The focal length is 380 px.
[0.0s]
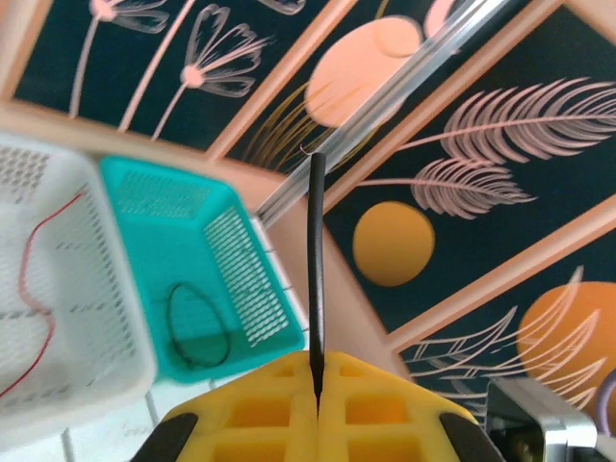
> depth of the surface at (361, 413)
7.2 centimetres
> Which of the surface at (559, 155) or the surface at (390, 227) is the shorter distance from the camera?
the surface at (559, 155)
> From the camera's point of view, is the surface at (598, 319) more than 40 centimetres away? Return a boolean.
true
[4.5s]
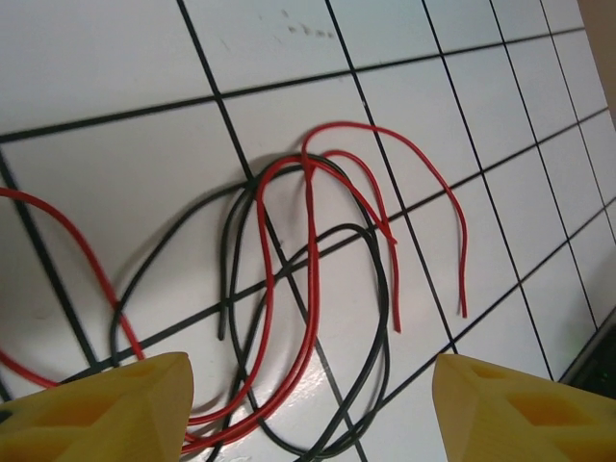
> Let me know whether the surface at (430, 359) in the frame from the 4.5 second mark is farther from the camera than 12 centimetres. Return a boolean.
true
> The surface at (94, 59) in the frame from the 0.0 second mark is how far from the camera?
48.6 centimetres
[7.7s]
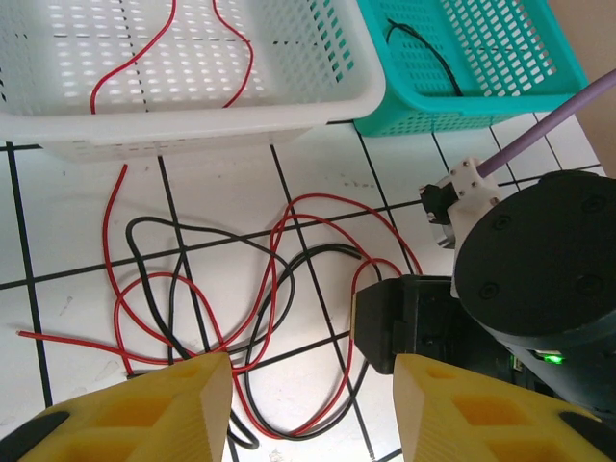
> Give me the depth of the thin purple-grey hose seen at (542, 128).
18.2 centimetres
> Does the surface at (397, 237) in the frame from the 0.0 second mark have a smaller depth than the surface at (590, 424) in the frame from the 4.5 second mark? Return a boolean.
false
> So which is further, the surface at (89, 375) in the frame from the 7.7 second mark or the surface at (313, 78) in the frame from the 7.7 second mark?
the surface at (313, 78) in the frame from the 7.7 second mark
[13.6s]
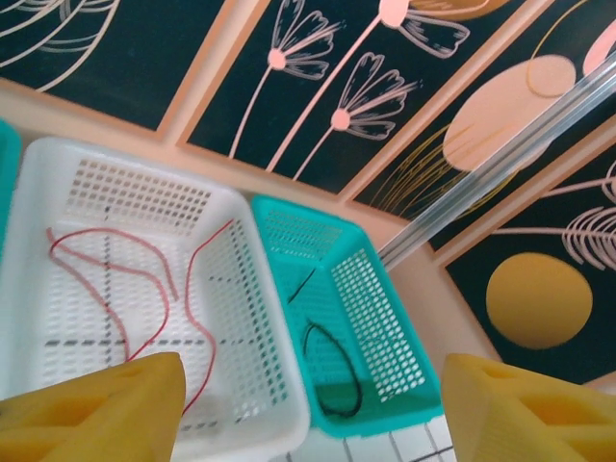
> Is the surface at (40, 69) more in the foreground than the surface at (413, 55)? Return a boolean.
true
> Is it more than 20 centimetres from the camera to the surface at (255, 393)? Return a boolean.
true
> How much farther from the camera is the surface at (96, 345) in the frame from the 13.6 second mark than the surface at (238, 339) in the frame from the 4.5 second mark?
20.6 centimetres
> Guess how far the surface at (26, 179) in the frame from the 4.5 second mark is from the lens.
15.3 centimetres
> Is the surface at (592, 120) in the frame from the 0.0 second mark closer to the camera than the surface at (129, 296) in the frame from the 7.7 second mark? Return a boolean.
false
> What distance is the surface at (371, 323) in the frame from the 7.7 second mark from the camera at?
24.3 centimetres
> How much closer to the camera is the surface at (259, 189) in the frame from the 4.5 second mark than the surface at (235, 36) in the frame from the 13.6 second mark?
24.3 centimetres
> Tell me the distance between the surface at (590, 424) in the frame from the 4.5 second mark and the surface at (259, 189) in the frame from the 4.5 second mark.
16.2 centimetres
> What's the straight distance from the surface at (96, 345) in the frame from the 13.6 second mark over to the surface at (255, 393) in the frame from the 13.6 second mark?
17.6 centimetres
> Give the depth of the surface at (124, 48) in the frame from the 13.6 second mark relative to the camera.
41.5 centimetres
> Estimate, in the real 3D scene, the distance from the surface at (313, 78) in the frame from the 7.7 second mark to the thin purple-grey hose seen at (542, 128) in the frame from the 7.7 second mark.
20.4 centimetres
